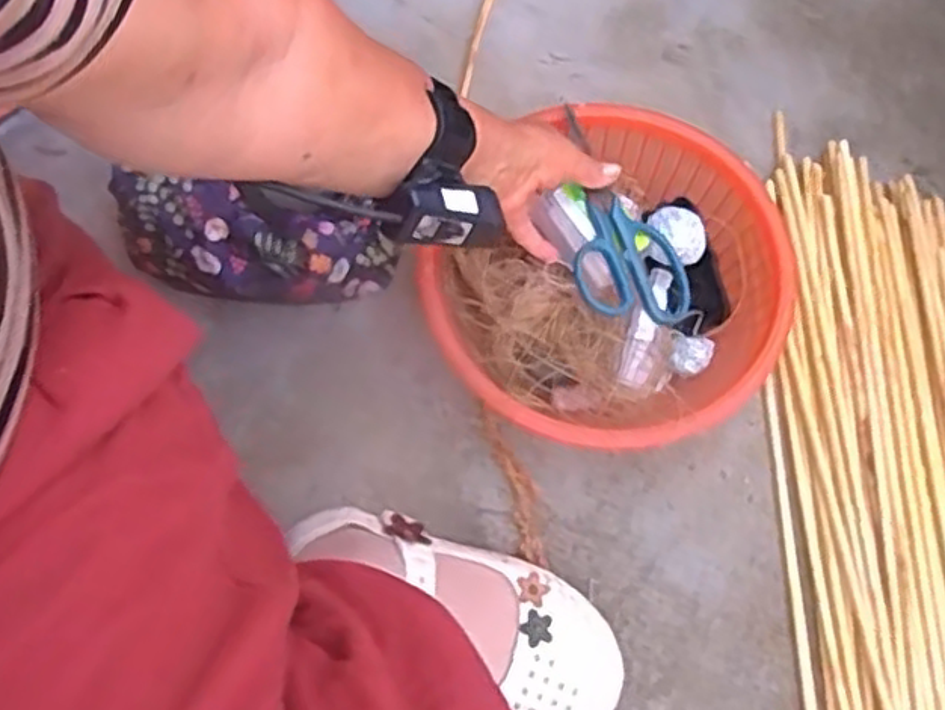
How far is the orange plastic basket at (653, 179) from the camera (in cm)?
69.7
